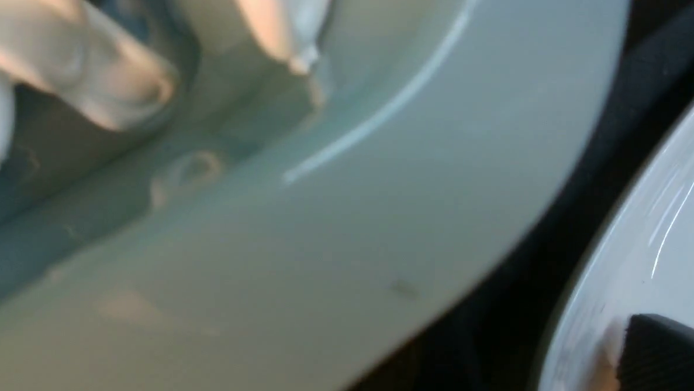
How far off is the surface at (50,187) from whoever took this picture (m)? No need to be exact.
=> 0.10 m, roughly.
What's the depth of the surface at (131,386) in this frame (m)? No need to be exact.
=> Maybe 0.10 m.
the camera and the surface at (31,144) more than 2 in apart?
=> Yes.
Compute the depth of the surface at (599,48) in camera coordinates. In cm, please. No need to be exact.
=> Roughly 13 cm from the viewpoint.
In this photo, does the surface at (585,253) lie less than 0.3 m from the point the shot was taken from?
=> Yes.
